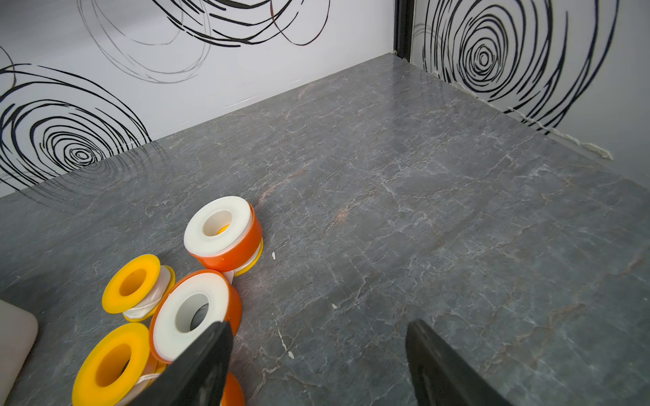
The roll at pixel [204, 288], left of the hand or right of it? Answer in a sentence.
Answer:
Aligning the TCP with the roll at pixel [204, 288] requires a shift to the left.
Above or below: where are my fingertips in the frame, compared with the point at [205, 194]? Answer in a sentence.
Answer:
The fingertips appear below the point at [205, 194] in the frame.
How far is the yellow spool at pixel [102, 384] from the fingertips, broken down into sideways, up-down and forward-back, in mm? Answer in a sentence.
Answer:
For the tool tip to get to the yellow spool at pixel [102, 384], move it 170 millimeters left, 111 millimeters down and 36 millimeters forward.
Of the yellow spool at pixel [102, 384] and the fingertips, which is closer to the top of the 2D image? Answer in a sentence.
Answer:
The fingertips are nearer the top of the 2D image than the yellow spool at pixel [102, 384].
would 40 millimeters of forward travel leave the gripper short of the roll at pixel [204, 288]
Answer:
yes
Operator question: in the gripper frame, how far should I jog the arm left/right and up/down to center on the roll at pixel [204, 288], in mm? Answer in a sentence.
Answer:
The alignment correction needed for the roll at pixel [204, 288] in gripper coordinates is 106 millimeters left and 72 millimeters down.
